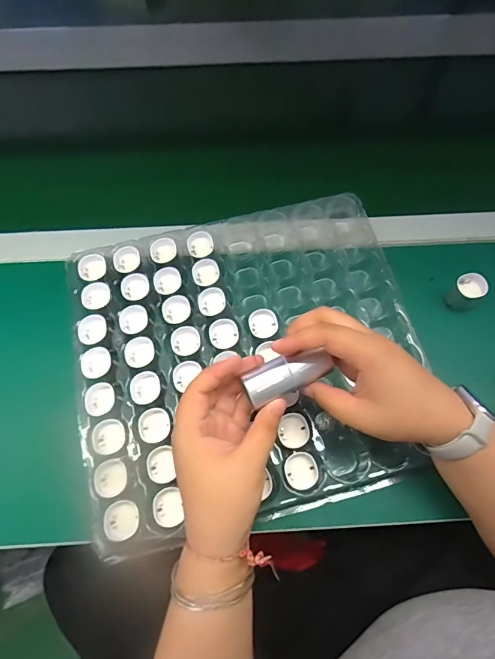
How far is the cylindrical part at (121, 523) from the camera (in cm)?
34.2
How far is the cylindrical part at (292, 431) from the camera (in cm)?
37.3
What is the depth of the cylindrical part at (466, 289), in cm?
43.7
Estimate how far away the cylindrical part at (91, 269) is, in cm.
43.6
